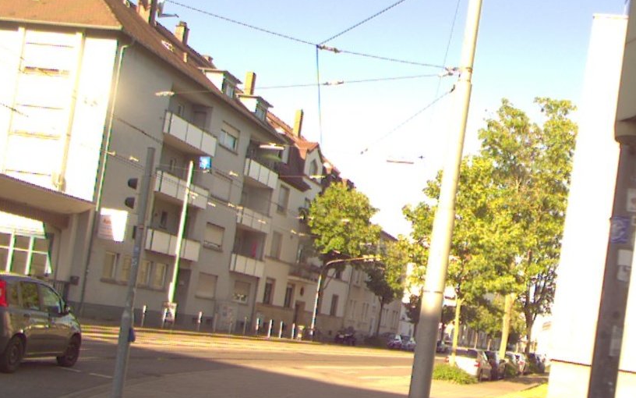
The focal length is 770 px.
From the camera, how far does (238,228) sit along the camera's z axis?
168ft

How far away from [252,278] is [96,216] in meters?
16.2

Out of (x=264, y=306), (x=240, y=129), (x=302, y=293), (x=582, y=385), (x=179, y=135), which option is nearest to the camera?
(x=582, y=385)

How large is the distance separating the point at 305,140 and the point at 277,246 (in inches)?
760

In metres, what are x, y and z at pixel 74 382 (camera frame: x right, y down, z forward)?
(-3.84, 2.84, 12.78)

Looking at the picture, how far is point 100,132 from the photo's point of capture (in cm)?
3713

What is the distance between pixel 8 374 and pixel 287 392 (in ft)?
18.2

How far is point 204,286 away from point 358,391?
28.2 metres

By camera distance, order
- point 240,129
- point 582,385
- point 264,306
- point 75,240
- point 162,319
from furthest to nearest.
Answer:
point 264,306
point 240,129
point 162,319
point 75,240
point 582,385

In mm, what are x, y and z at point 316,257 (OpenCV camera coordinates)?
(-63, 4464, 61236)

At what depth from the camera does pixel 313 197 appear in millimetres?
59674

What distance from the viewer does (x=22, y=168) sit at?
38101 mm

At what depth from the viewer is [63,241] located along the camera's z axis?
36466mm

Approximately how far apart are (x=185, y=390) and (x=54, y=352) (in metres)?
2.36

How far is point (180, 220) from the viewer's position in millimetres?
45256

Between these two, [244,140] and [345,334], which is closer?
[244,140]

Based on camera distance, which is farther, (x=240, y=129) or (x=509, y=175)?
(x=240, y=129)

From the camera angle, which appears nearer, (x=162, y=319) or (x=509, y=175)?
(x=162, y=319)

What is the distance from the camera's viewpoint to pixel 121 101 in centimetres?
3828

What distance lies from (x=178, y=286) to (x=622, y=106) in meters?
43.4

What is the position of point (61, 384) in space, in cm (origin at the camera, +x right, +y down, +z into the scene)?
(-393, 278, 1244)

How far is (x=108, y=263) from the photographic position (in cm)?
4460

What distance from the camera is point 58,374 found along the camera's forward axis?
44.9 feet
